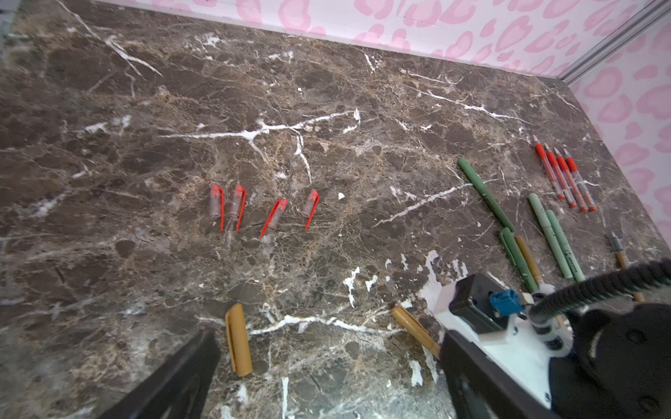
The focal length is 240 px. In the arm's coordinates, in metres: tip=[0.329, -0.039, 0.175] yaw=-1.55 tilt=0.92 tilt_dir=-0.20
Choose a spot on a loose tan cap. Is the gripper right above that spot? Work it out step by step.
Loose tan cap: pixel (238, 342)
Spot straight below the gripper: (279, 331)
Gap right in the image ≈ -0.037 m
Gap up in the image ≈ -0.007 m
Image right, in the arm's axes = (cos(yaw), sin(yaw)) = (cos(-1.55), sin(-1.55)) = (0.021, -1.000)
Image up, in the arm's axes = (-sin(yaw), cos(yaw)) = (1.000, 0.021)
Move = gap right × image right + gap up × image up = -0.037 × (0.021, -1.000) + (-0.007) × (1.000, 0.021) = (-0.008, 0.037) m
New position = tip + move = (0.329, -0.039) + (-0.008, 0.037) = (0.321, -0.002) m
Length of the move = √((-0.008)² + 0.037²) = 0.038 m
Lined up (within 0.02 m)? 0.038 ≥ 0.02, so no
